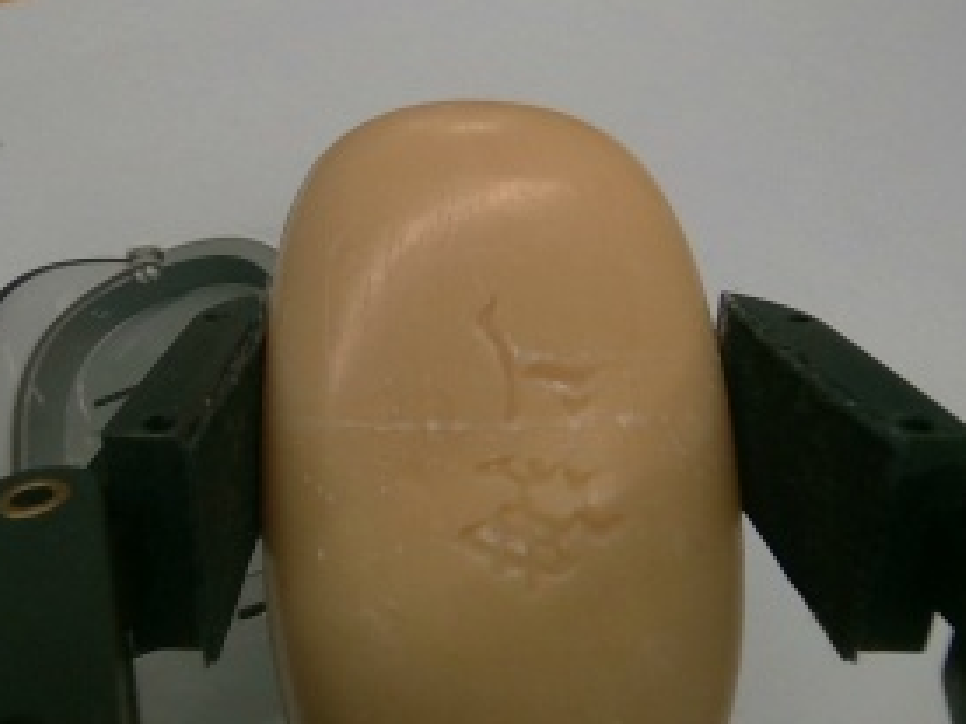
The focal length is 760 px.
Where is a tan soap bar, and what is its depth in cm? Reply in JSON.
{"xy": [502, 515], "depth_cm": 7.9}
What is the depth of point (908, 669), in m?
0.197
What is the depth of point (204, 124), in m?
0.298
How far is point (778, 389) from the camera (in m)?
0.084
